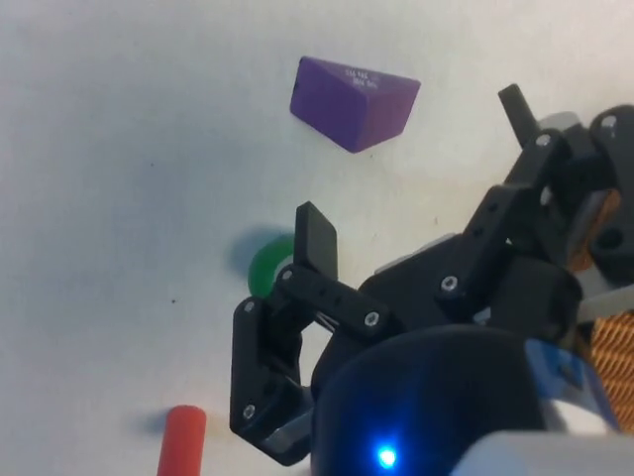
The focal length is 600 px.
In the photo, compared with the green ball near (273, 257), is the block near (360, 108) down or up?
up
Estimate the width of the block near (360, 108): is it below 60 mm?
yes
